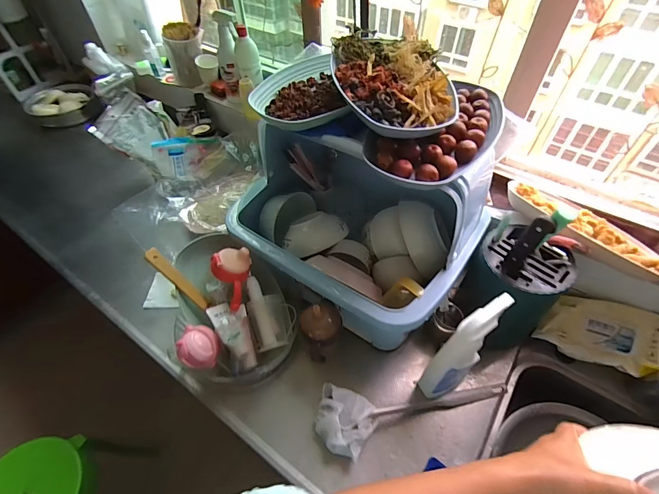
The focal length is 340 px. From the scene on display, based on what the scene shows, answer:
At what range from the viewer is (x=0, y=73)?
48.16 inches

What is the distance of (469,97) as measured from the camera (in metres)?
0.58

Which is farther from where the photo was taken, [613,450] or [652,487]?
[613,450]

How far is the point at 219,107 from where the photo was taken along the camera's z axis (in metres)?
1.03

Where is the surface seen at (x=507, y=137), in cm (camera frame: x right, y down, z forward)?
(34.9, -21.5, 67.6)

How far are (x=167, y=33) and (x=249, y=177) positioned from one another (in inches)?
18.44

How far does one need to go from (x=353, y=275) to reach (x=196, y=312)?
1.015ft

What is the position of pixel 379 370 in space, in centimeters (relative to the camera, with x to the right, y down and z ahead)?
(10.2, 25.3, 70.2)

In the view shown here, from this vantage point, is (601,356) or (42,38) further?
(42,38)

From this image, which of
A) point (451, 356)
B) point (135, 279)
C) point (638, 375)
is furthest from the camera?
point (135, 279)

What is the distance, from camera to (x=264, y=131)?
0.68 m

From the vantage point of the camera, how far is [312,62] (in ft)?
2.22

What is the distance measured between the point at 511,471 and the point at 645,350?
499 mm

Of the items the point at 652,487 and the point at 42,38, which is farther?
the point at 42,38

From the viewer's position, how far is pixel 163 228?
874mm

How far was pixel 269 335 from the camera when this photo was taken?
0.66 m

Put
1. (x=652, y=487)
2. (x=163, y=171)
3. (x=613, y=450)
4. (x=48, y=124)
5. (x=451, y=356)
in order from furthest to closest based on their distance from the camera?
(x=48, y=124), (x=163, y=171), (x=451, y=356), (x=613, y=450), (x=652, y=487)

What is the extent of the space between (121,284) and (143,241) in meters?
0.12

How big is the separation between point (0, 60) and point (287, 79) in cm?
126.8

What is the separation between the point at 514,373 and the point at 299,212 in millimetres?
565

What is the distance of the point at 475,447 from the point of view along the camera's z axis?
604 millimetres

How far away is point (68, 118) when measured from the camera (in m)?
1.22

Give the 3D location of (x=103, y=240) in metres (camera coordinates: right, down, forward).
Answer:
(-0.567, -0.016, 0.863)
